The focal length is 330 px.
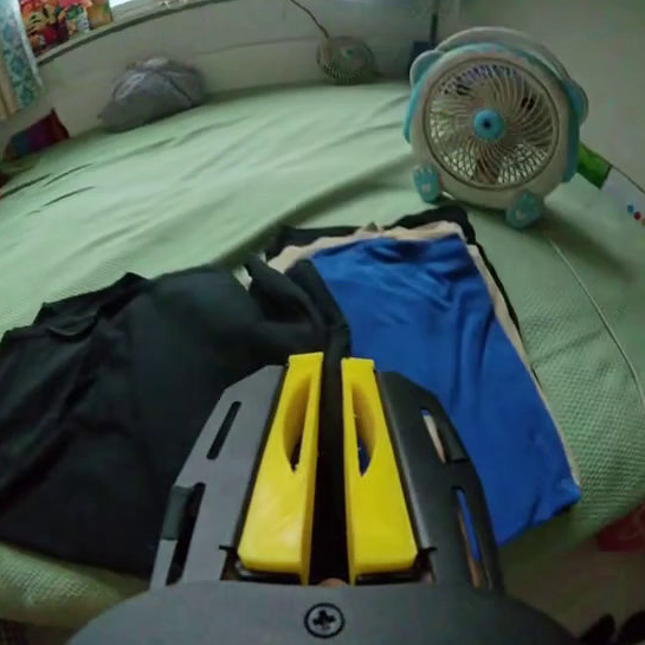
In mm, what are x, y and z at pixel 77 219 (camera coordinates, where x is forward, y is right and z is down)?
(609, -539, -245)

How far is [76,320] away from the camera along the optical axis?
0.40 meters

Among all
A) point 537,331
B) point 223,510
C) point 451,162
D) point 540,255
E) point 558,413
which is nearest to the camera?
point 223,510

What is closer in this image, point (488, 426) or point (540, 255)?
point (488, 426)

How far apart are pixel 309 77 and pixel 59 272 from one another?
1.22m

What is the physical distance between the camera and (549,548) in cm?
23.3

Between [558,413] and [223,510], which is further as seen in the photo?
[558,413]

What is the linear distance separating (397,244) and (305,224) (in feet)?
0.54

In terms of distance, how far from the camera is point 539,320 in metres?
0.36

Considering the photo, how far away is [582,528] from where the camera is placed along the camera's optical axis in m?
0.23

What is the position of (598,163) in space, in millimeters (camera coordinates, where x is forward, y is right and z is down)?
(657, 726, -458)

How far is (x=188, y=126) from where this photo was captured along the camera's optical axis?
937 millimetres

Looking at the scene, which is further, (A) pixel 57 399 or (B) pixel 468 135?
(B) pixel 468 135

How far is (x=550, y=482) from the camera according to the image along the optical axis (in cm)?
22.2

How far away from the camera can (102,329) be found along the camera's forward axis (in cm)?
37.1

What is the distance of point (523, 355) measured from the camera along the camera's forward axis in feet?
0.97

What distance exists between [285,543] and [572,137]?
58.6cm

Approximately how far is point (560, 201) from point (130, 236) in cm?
79.8

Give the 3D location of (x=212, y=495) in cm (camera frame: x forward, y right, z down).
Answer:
(6.6, -2.6, 3.8)

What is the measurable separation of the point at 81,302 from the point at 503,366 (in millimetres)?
554

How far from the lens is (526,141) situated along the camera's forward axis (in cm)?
40.9

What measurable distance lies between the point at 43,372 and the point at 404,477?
0.47 metres

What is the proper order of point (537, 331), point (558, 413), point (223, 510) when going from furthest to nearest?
point (537, 331), point (558, 413), point (223, 510)
